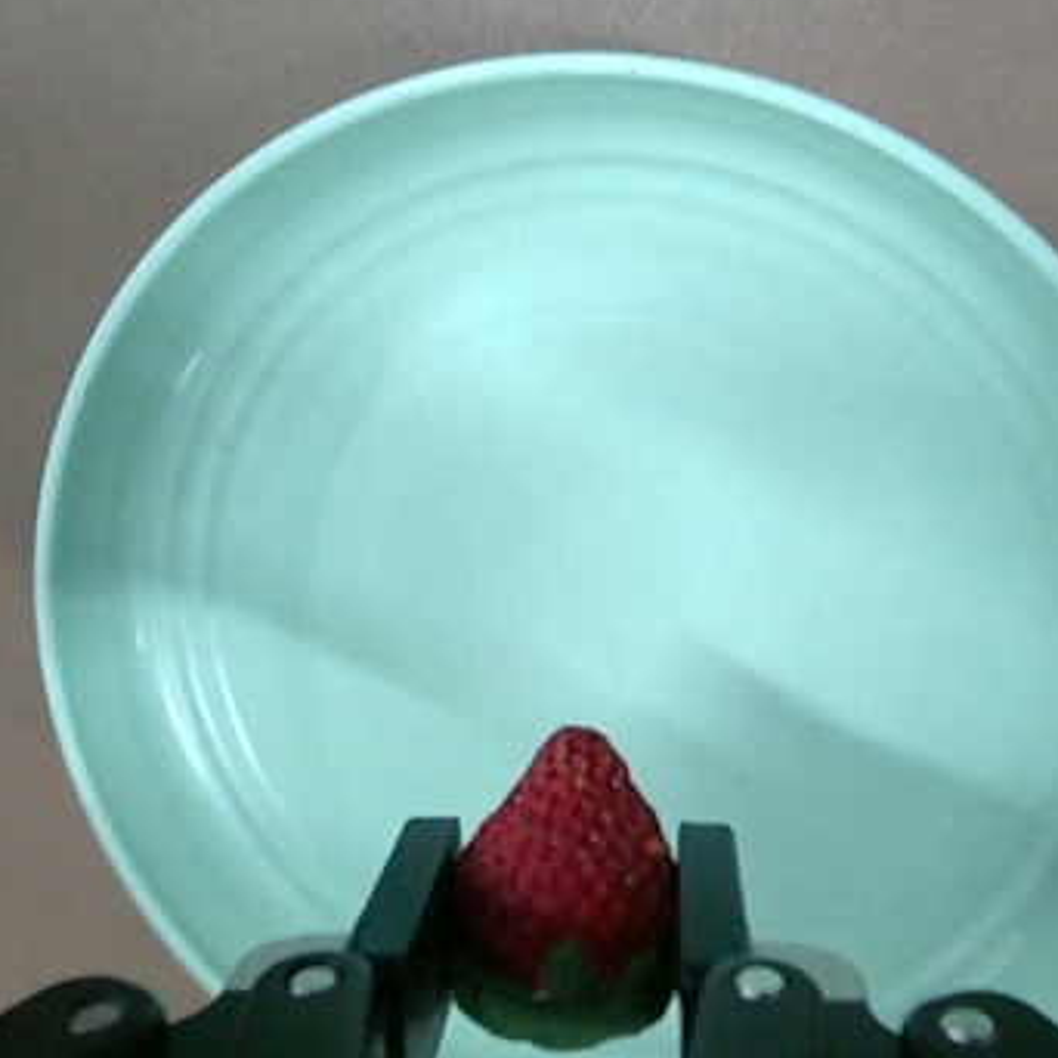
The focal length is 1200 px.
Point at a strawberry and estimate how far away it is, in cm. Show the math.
Pixel: (564, 873)
Edges: (566, 728), (566, 1047)
Size in pixels = 1047 − 728 = 319 px
True size ≈ 3.7 cm
Depth = focal length × true size / size in pixels = 1200 × 3.7 / 319 = 13.9 cm
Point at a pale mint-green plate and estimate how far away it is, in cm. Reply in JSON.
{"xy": [626, 394], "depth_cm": 20.2}
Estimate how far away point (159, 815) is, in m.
0.224
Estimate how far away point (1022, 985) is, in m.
0.203
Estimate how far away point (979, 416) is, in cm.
18.9
